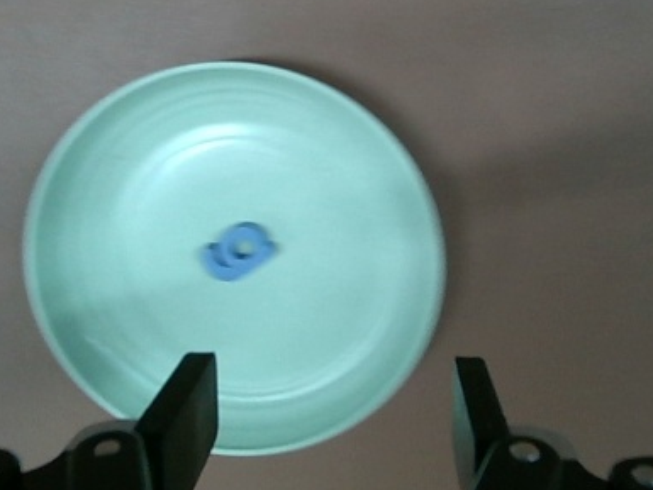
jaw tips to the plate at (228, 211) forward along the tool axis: 17.2 cm
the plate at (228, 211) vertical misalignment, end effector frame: Up 2.0 cm
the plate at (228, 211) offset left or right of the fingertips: Left 6.4 cm
